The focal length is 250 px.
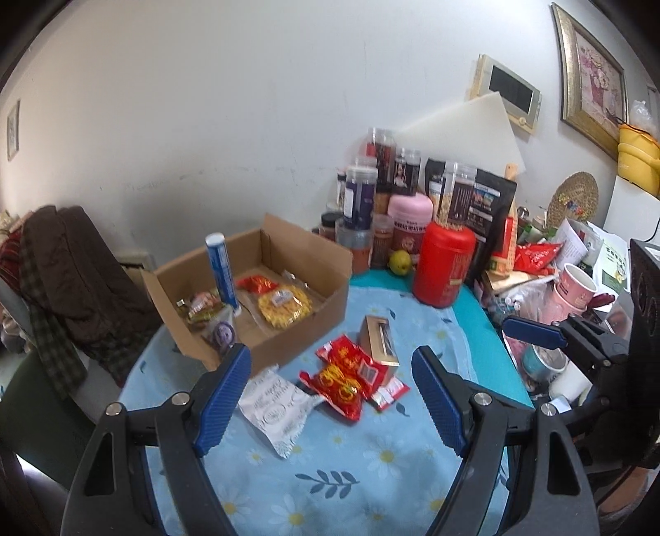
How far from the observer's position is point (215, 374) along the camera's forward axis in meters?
0.085

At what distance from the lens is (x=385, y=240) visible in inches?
21.22

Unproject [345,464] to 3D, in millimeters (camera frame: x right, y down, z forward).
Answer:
(18, 208, 228)

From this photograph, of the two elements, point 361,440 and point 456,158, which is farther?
point 456,158

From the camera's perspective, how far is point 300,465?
0.736ft

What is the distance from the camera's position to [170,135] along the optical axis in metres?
0.542

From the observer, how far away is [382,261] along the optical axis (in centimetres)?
56.5

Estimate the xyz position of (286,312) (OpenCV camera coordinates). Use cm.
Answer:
(-6.7, 5.4, 39.6)

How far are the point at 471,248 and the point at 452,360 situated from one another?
0.200 metres

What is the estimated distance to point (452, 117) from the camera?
480 millimetres

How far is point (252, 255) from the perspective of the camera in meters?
0.509

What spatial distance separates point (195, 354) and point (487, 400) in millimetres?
252

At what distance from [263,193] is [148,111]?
0.481 m

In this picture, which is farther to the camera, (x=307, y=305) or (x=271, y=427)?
(x=307, y=305)

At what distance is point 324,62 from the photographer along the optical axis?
1.451 feet

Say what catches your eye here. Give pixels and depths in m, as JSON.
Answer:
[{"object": "open cardboard box", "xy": [289, 334], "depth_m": 0.304}, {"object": "yellow snack pack", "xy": [285, 305], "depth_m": 0.405}, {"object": "red canister", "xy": [444, 268], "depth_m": 0.417}, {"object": "blue tube", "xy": [221, 268], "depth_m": 0.347}, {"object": "small tan box", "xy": [378, 340], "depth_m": 0.326}, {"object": "white packet", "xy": [276, 406], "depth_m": 0.251}]

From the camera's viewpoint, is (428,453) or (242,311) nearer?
(428,453)

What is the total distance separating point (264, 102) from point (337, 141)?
0.215 metres
